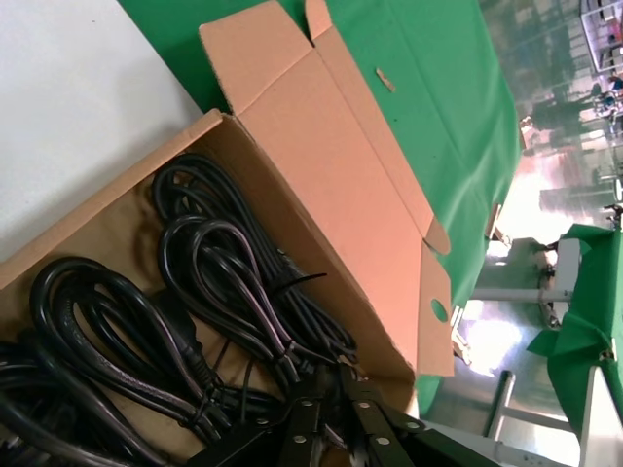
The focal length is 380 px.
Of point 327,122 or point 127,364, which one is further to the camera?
point 327,122

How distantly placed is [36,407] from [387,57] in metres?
0.43

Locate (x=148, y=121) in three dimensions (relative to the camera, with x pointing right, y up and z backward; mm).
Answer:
(-99, 69, -226)

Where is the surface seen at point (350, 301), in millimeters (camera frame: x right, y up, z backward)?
(26, -45, -264)

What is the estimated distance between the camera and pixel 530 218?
3.06 m

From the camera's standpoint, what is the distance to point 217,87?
0.855ft

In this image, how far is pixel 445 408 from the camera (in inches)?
78.41

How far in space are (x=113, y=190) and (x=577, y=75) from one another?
5598 millimetres

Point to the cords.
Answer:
(214, 293)

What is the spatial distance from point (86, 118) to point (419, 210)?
1.096ft

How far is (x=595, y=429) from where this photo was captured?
3.433 feet

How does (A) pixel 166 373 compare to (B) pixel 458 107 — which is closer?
(A) pixel 166 373

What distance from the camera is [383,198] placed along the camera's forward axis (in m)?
0.36

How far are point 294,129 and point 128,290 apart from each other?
0.14 metres

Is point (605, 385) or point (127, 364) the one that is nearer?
point (127, 364)

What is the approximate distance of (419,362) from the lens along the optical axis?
0.992ft

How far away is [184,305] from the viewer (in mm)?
209

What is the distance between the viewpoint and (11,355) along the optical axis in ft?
0.50
